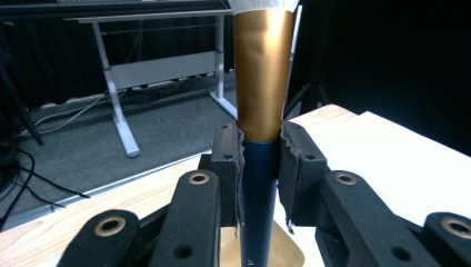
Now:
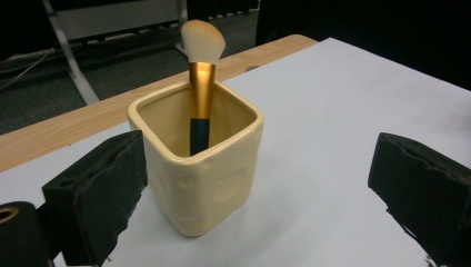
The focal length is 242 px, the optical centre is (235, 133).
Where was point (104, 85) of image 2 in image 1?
[143, 129]
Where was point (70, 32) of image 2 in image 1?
[119, 82]
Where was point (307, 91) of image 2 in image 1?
hidden
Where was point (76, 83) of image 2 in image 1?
[118, 127]
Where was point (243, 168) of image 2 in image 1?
out of view
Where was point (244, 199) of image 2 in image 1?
out of view
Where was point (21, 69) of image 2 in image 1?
[74, 112]
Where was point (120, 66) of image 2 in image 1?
[158, 111]
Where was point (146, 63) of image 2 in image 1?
[182, 110]
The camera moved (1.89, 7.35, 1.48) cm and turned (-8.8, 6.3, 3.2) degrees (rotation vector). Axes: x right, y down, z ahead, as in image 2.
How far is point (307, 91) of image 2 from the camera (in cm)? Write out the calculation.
In image 1: hidden, so can't triangulate
Depth ≈ 41.4 cm
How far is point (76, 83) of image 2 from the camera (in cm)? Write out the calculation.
In image 1: (118, 127)
Lens distortion: small
With the camera's turn undone = (118, 127) rotated by (8.8, -6.3, -3.2) degrees = (80, 96)
Shift in y = 96 − 83 = 13 px
Pixels from centre = 96 − 133 = -37 px
Depth = (focal length × move down − pixels from centre × move ahead) ÷ shift = (242 × 7.35 − (-37) × 1.48) ÷ 13 = (1778.7 − (-54.76)) ÷ 13 = 1833.46 ÷ 13 = 141.0 cm
